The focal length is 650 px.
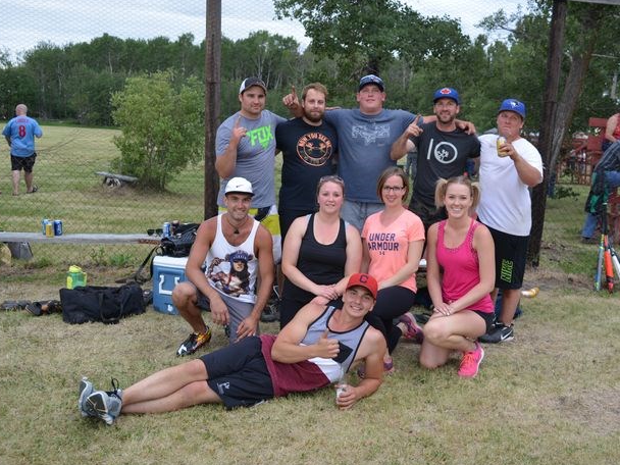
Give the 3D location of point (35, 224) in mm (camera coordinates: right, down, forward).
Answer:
(-3997, -115, 9720)

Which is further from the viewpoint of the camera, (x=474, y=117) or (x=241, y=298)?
(x=474, y=117)

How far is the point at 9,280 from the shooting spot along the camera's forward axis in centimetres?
668

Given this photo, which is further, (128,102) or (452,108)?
(128,102)

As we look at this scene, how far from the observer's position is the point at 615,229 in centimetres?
926

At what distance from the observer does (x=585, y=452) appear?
3.54 metres

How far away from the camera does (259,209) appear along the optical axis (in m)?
5.41

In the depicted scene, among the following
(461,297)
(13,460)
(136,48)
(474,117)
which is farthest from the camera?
(474,117)

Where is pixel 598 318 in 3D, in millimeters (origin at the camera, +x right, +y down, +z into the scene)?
(2653, 794, 5892)

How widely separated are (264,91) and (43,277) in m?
3.21

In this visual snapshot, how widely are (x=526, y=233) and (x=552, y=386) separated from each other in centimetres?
141

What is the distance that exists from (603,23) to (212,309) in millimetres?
9201

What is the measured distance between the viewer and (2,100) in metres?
7.83

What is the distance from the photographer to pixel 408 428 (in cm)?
379

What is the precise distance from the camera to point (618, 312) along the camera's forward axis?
20.0 feet

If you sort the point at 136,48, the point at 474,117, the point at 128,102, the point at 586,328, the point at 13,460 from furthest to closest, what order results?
the point at 474,117
the point at 128,102
the point at 136,48
the point at 586,328
the point at 13,460

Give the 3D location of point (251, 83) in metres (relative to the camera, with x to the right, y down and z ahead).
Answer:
(-0.47, -1.21, 5.27)

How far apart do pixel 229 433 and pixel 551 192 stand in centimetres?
1065

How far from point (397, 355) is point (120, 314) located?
238cm

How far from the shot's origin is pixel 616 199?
922 cm

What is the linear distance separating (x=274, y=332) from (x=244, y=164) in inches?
55.9

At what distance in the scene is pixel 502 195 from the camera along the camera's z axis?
5.34m

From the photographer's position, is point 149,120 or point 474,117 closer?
point 149,120
